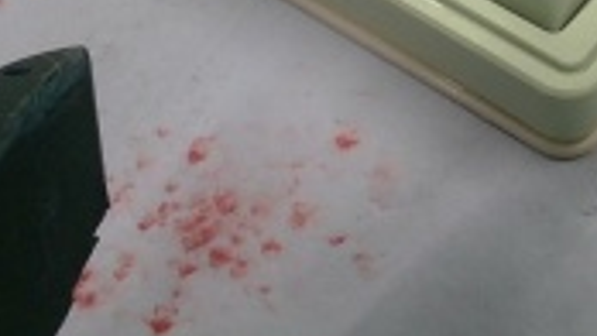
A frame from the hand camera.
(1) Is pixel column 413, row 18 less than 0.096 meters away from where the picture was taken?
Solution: No.
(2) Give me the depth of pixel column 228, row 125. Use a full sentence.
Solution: The range from the camera to pixel column 228, row 125 is 0.160 meters.
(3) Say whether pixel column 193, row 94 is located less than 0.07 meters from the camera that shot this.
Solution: No.
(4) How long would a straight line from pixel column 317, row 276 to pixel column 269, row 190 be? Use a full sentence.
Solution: Pixel column 317, row 276 and pixel column 269, row 190 sit about 0.021 meters from each other.
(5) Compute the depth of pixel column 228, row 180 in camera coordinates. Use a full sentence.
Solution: The distance between the camera and pixel column 228, row 180 comes out to 0.154 meters.
